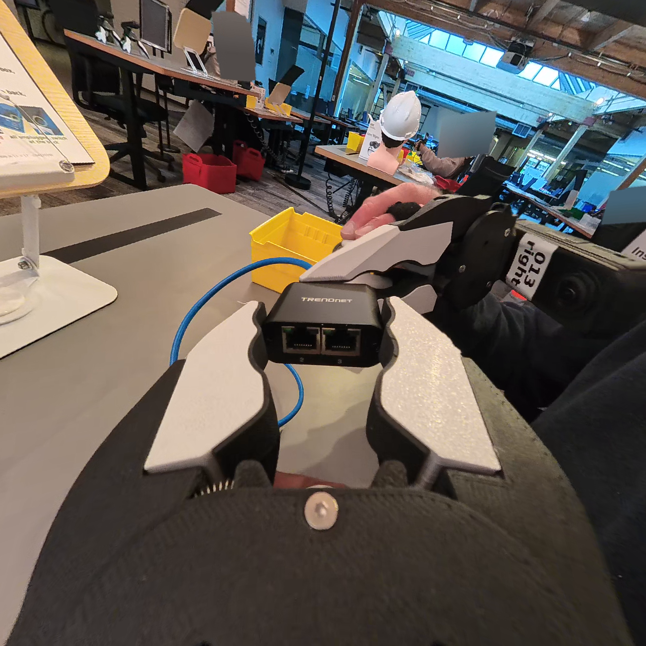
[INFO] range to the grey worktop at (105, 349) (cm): 35
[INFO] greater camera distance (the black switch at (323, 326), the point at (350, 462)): point at (350, 462)
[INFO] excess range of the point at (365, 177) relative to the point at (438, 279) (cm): 150
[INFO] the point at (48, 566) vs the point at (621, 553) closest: point at (48, 566)
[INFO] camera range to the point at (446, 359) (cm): 9
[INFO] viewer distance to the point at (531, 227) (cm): 19
